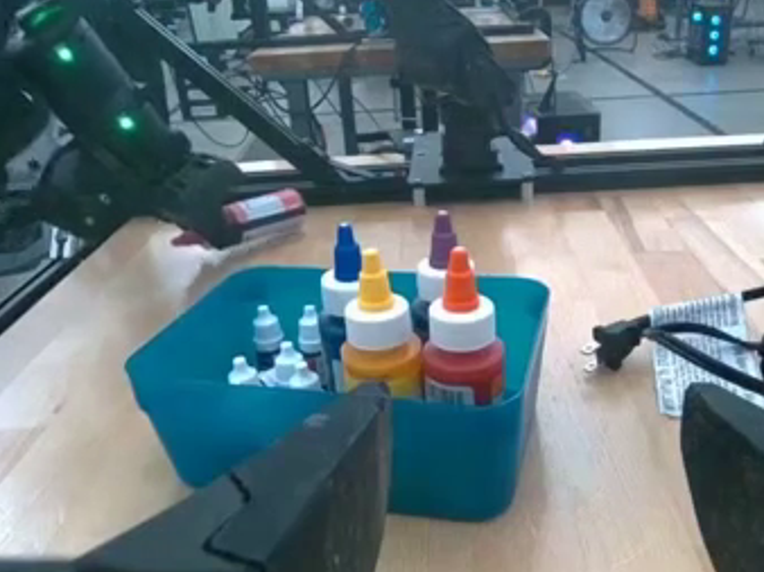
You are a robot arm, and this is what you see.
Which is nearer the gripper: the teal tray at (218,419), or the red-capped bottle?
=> The red-capped bottle
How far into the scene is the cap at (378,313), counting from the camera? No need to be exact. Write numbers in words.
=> Two hundred ninety-six millimetres
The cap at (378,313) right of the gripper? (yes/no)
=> No
